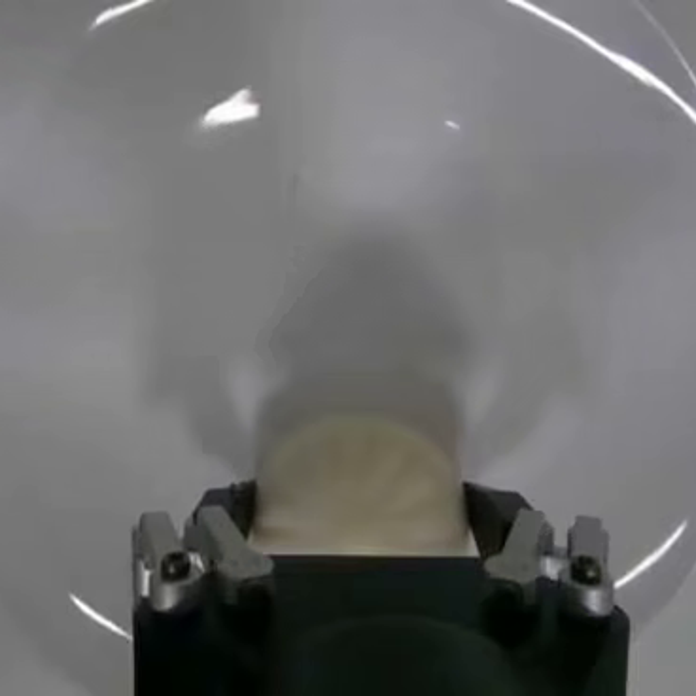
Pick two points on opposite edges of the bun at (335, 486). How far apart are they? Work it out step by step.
Physical span ≈ 7.6 cm
Edges: (258, 486), (462, 486)
Span in pixels = 462 − 258 = 204 px
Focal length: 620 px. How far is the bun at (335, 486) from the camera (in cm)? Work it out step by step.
Depth = focal length × physical span ÷ span in pixels = 620 × 7.6 ÷ 204 = 23.1 cm
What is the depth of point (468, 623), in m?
0.142
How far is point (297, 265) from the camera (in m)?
0.245
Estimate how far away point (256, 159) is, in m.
0.244
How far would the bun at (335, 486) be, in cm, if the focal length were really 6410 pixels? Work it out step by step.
Depth = focal length × physical span ÷ span in pixels = 6410 × 7.6 ÷ 204 = 238.8 cm
